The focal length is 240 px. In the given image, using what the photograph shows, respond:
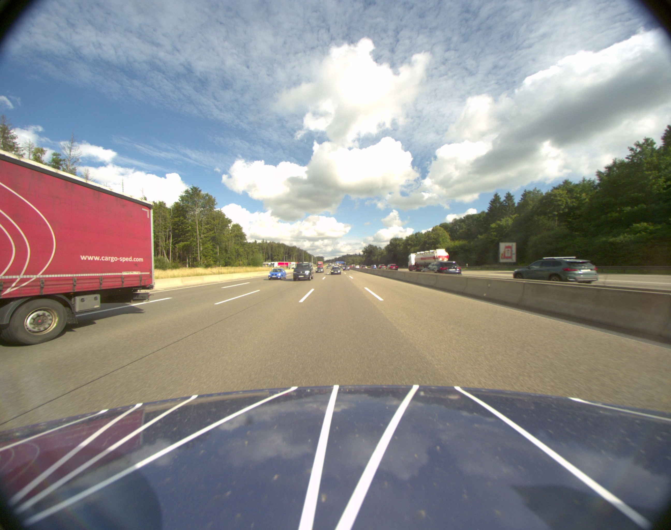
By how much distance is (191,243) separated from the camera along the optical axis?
75807 mm

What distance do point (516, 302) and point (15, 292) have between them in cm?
1309

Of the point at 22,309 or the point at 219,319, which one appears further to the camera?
the point at 219,319

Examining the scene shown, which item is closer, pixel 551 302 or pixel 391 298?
pixel 551 302

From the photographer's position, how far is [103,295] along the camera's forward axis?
676 centimetres

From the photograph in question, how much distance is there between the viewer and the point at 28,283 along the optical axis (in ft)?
16.2

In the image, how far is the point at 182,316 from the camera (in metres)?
8.52

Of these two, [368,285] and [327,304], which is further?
[368,285]

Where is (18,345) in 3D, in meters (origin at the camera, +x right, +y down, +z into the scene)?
(-7.54, 1.85, 5.58)

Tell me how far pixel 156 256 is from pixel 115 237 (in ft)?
5.46

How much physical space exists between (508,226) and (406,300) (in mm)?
71141

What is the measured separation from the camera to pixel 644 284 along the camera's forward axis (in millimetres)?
14234

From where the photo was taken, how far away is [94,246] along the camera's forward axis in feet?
20.7

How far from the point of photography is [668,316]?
452 centimetres

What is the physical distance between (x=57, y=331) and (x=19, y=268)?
1661 millimetres

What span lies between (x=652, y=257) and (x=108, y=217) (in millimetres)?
45241

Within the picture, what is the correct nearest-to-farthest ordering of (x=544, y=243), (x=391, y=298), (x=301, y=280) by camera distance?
(x=391, y=298) < (x=301, y=280) < (x=544, y=243)

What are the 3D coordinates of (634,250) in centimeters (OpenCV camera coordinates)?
(3443, -194, 2729)

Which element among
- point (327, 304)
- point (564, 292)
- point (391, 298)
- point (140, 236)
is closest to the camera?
point (564, 292)

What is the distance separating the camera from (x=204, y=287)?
847 inches

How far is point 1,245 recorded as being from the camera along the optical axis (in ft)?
14.9

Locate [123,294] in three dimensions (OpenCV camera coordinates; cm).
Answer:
(-706, 88, 781)

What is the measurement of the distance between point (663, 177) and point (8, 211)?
182 ft
